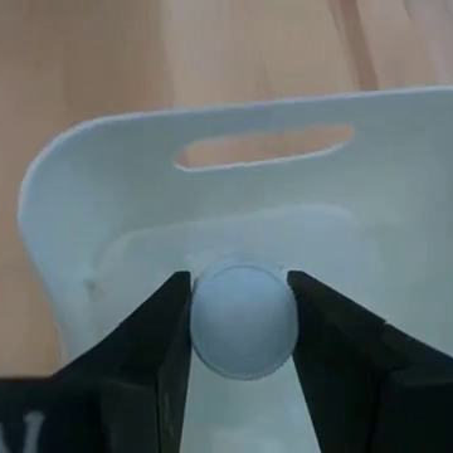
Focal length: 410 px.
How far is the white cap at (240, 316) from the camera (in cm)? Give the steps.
True span: about 2.5 cm
Edge pixels: (190, 316), (298, 316)
Span in the image = 298 - 190 = 108 px
Depth = focal length * true span / span in the image = 410 * 2.5 / 108 = 9.5 cm
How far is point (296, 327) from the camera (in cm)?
9.3
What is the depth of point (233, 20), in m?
0.203
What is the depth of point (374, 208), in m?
0.182
